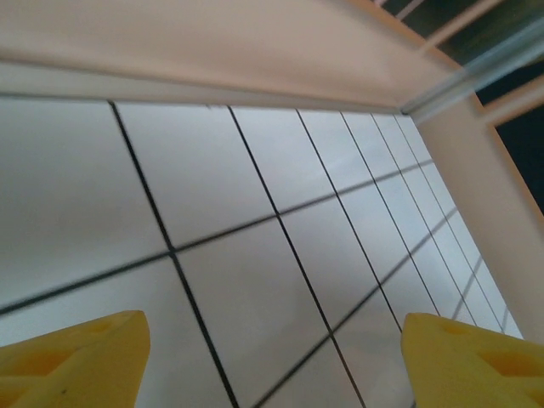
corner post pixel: (488,68)
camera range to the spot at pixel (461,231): 59.5 cm.
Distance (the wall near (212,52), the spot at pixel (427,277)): 35.7 cm.
